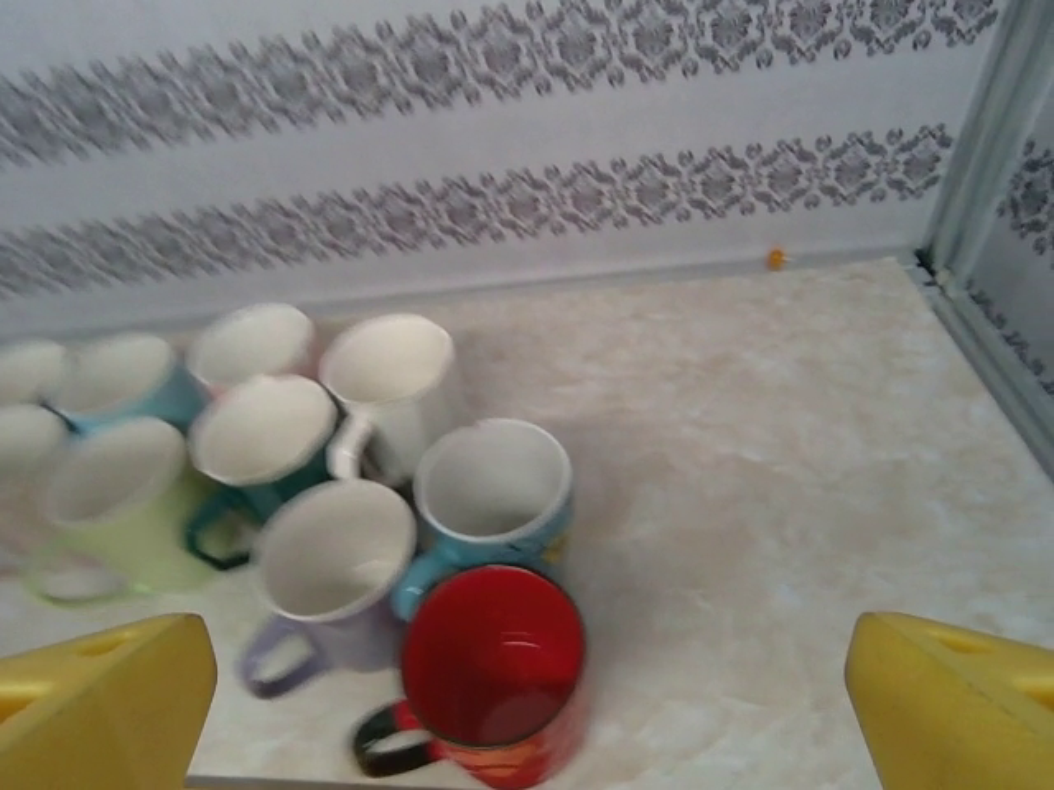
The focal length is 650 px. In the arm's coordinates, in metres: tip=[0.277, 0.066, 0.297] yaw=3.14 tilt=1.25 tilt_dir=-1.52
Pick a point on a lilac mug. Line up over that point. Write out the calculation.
Lilac mug: pixel (330, 570)
Going straight down, the gripper lands: below the image
Error right in the image: about -0.157 m
Error up in the image: about 0.171 m
Image right, in the arm's axes = (cos(yaw), sin(yaw)) = (cos(3.14), sin(3.14)) = (-1.000, 0.002)
Image up, in the arm's axes = (-sin(yaw), cos(yaw)) = (-0.002, -1.000)
Move = error right * image right + error up * image up = -0.157 * (-1.000, 0.002) + 0.171 * (-0.002, -1.000) = (0.157, -0.171) m
New position = tip + move = (0.277, 0.066) + (0.157, -0.171) = (0.434, -0.105) m
Distance to move = sqrt(0.157^2 + (-0.171)^2) = 0.232 m
Lined up already (within 0.02 m)? 0.232 >= 0.02, so no
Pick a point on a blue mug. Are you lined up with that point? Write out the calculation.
Blue mug: pixel (491, 484)
Going straight down, the gripper lands: below the image
Error right in the image: about -0.052 m
Error up in the image: about 0.200 m
Image right, in the arm's axes = (cos(yaw), sin(yaw)) = (cos(3.14), sin(3.14)) = (-1.000, 0.002)
Image up, in the arm's axes = (-sin(yaw), cos(yaw)) = (-0.002, -1.000)
Move = error right * image right + error up * image up = -0.052 * (-1.000, 0.002) + 0.200 * (-0.002, -1.000) = (0.052, -0.200) m
New position = tip + move = (0.277, 0.066) + (0.052, -0.200) = (0.329, -0.134) m
Distance to move = sqrt(0.052^2 + (-0.200)^2) = 0.207 m
Lined up (within 0.02 m)? 0.207 >= 0.02, so no
